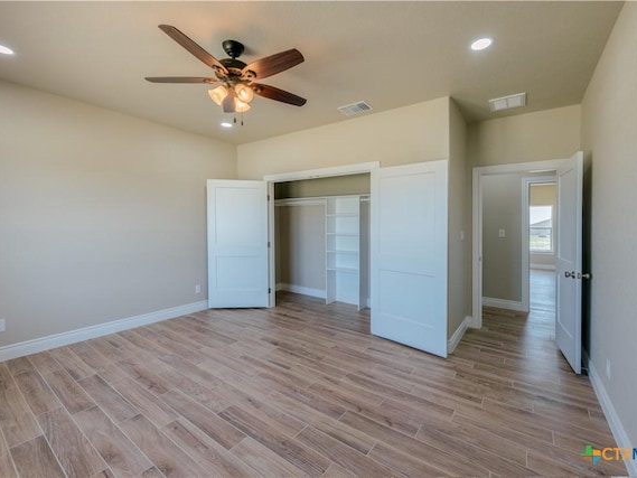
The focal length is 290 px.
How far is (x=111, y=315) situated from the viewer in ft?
12.2

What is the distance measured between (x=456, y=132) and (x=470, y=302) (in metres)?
2.28

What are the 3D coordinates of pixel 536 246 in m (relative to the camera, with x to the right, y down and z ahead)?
(6.67, 0.24, 8.85)

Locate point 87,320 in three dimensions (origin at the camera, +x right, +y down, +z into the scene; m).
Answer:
(-2.79, 0.99, 3.52)

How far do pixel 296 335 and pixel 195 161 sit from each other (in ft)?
10.1

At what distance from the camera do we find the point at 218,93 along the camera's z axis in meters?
2.33

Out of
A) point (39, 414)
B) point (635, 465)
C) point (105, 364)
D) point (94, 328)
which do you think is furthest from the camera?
point (94, 328)

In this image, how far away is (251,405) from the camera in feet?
7.45

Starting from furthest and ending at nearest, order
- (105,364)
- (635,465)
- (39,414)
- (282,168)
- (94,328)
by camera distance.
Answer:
(282,168)
(94,328)
(105,364)
(39,414)
(635,465)

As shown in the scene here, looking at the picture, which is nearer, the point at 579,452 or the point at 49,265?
the point at 579,452

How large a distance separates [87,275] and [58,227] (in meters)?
0.63

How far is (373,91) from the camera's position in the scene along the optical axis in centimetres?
301

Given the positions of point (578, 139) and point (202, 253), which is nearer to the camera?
point (578, 139)

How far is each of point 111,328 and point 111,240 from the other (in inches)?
44.2

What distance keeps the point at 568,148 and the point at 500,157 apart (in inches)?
26.0

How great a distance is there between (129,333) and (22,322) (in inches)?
39.6

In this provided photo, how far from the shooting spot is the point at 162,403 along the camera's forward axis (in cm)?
229

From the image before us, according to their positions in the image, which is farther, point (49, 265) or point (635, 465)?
point (49, 265)

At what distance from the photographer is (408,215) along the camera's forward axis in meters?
3.25

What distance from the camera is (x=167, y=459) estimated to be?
1.75 meters

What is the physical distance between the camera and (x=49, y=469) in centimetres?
169

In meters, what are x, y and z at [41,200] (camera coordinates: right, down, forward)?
(-3.00, -0.41, 3.16)

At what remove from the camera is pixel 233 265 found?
477 centimetres
